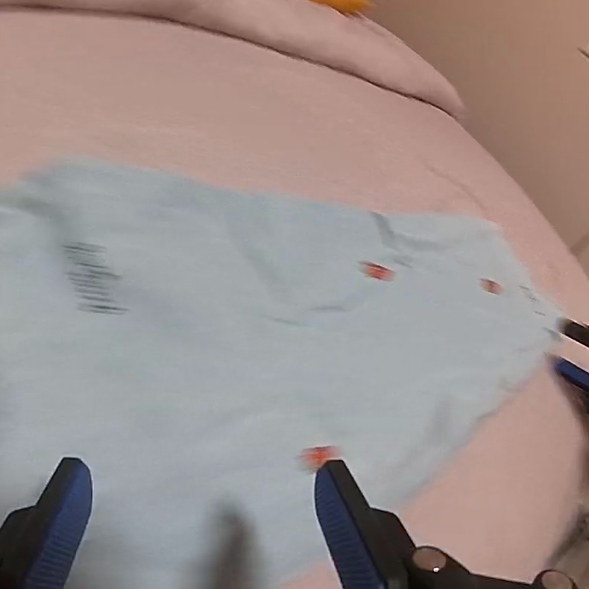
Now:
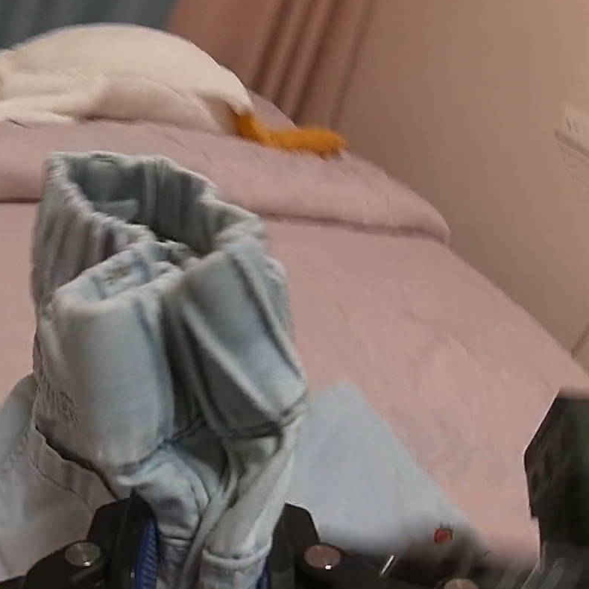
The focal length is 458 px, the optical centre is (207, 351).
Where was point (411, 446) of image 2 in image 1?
[440, 279]
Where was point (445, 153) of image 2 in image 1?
[464, 40]
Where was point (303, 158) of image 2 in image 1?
[326, 9]
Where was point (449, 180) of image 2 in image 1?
[464, 66]
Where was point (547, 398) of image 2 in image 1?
[552, 281]
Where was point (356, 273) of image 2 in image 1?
[376, 118]
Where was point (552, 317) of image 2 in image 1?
[551, 219]
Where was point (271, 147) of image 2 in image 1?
out of view
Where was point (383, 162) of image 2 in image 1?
[398, 37]
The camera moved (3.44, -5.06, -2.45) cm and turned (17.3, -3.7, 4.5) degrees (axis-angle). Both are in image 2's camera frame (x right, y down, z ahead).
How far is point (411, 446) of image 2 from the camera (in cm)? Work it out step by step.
Same point in image 1: (440, 279)
Lens distortion: too large to triangulate
Depth: about 32.8 cm
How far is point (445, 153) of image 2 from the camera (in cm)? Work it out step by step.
Same point in image 1: (464, 40)
Lens distortion: too large to triangulate
Depth: about 115.8 cm
